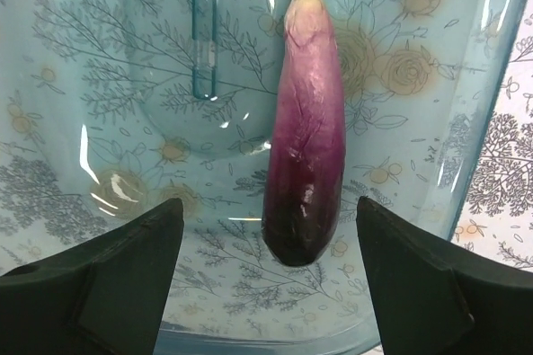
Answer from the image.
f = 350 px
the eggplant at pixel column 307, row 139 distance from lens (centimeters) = 18.2
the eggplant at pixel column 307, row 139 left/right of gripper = right
